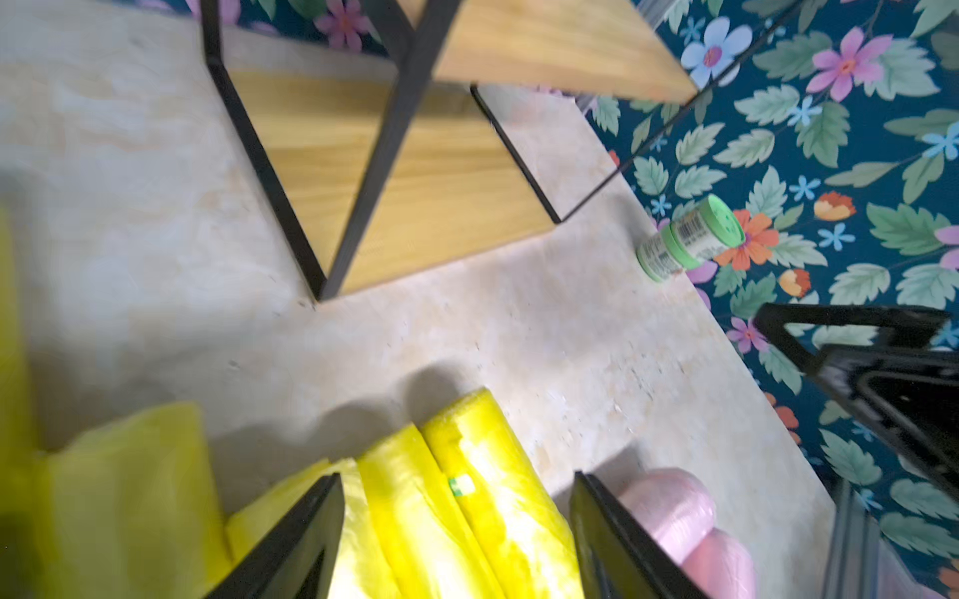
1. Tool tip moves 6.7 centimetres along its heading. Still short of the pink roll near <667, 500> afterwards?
Yes.
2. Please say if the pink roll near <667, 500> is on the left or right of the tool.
right
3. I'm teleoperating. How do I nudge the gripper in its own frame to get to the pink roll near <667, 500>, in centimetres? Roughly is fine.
15 to the right / 15 down / 10 forward
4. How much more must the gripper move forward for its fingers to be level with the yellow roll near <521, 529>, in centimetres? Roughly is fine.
4
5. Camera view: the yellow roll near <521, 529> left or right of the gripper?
right
